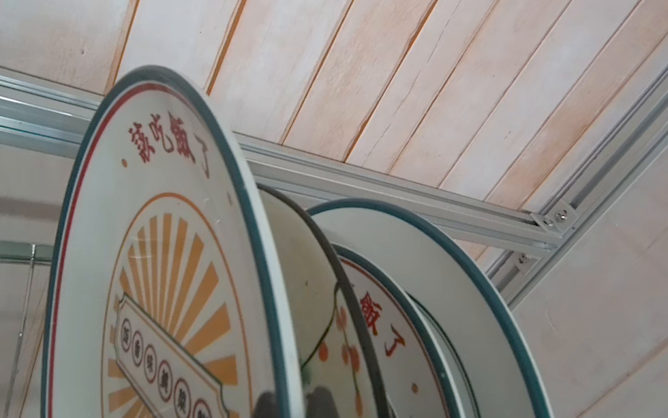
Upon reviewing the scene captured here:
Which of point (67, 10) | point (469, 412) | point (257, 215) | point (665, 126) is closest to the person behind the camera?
point (257, 215)

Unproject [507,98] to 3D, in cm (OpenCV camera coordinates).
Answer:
(16.3, -10.0, 44.2)

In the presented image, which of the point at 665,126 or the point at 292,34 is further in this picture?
the point at 665,126

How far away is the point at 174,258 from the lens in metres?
0.148

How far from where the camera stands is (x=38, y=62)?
0.288 meters

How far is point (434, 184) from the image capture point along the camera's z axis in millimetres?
482

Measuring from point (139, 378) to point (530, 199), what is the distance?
484 millimetres

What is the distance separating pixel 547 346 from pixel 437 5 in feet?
1.402

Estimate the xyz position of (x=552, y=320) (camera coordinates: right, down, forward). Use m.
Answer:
(0.265, 0.123, 0.604)

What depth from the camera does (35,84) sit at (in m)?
0.282

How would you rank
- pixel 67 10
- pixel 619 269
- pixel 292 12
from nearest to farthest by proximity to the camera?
pixel 67 10 < pixel 292 12 < pixel 619 269

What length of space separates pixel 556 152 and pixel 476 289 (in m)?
0.379

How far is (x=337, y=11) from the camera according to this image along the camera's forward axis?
0.337 metres

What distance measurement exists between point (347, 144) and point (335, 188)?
0.130ft

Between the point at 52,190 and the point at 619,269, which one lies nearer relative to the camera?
the point at 52,190

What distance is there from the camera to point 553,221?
56.5 centimetres

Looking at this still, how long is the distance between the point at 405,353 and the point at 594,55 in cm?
38.9

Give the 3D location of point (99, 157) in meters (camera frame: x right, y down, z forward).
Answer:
(-0.092, -0.019, 0.170)

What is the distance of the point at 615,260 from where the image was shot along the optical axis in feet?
1.820

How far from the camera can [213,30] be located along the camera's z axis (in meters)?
0.315

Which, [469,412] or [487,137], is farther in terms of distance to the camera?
[487,137]

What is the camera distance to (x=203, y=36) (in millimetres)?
315

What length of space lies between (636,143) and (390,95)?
302 millimetres
